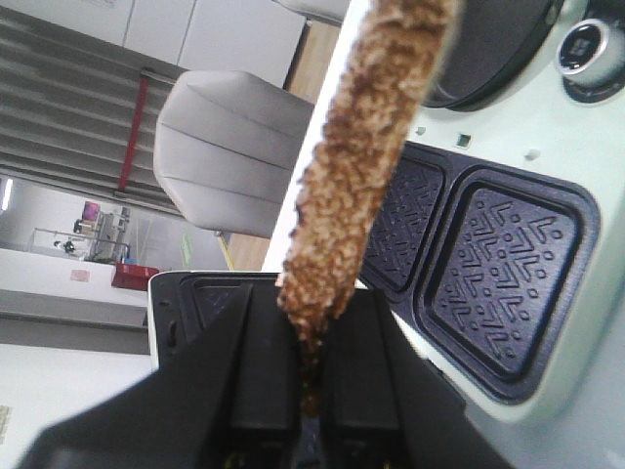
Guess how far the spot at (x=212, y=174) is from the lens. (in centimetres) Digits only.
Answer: 149.5
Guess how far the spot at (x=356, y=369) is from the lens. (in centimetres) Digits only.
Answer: 8.3
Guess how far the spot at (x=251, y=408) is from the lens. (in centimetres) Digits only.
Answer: 7.7
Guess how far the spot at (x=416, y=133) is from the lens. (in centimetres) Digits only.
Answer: 42.7
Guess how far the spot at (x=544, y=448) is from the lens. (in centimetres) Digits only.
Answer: 31.8
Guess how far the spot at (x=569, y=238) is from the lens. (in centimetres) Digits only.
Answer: 27.3
